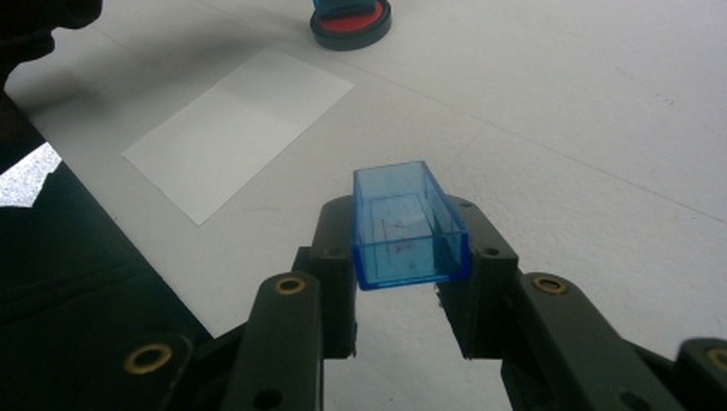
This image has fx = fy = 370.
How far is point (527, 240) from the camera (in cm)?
19.0
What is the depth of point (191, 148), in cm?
26.9
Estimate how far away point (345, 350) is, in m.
0.080
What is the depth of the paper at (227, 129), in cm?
28.7
